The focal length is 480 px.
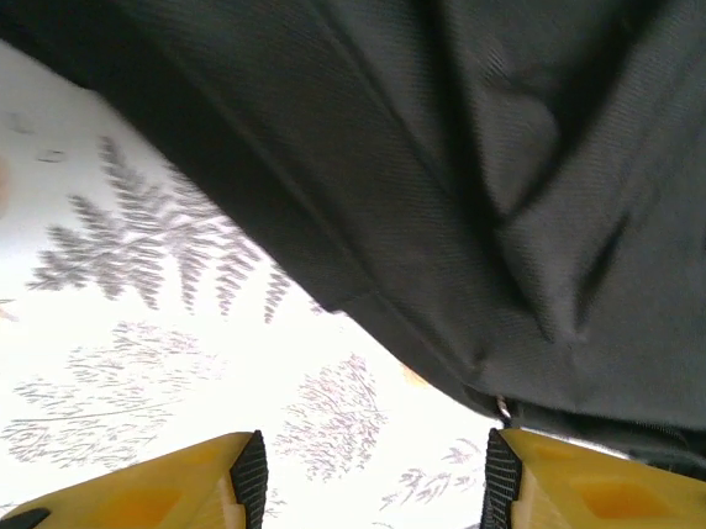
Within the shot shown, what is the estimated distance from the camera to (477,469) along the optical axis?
0.899 feet

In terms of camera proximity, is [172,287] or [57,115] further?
[172,287]

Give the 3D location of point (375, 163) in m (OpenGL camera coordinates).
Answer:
(0.005, 0.021, -0.100)

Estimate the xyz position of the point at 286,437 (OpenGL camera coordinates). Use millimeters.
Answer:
(-29, -76, -210)

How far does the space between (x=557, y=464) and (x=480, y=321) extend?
54 millimetres

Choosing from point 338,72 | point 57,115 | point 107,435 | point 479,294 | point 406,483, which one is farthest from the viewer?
point 406,483

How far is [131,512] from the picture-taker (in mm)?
73

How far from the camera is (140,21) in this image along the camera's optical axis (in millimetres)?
81

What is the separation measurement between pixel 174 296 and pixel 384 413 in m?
0.12

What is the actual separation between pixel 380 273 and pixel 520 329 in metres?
0.05

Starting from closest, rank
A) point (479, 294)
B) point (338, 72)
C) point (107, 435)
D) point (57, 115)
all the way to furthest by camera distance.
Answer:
point (338, 72) → point (479, 294) → point (57, 115) → point (107, 435)

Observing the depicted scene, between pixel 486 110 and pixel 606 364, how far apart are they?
10.0 cm

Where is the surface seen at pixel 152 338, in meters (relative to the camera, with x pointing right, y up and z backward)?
(-0.073, -0.027, -0.176)

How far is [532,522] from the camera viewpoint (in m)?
0.07

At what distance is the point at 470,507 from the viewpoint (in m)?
0.28

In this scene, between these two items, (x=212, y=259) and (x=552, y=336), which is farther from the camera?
(x=212, y=259)

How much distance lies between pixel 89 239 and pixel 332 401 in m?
0.12

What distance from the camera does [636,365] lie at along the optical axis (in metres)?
0.16

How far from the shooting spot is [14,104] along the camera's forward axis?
0.15m

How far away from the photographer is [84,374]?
0.17m

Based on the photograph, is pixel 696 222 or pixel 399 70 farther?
pixel 696 222

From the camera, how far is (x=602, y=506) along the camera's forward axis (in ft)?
0.23
